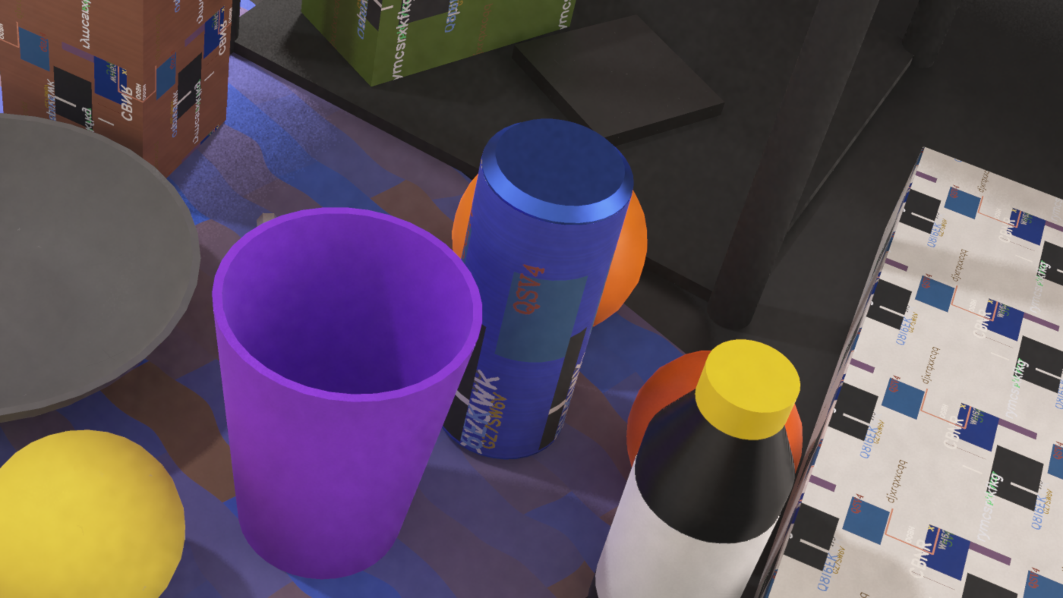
farther of the cup at <338, 336> and the ball at <87, 520>:
cup
farther of the bottle at <705, 483> and the surface at <67, 375>:
surface at <67, 375>
the can at <535, 279> range from camera (centimetres):
54.0
the surface at <815, 42> distance to camera (centimetres):
58.5
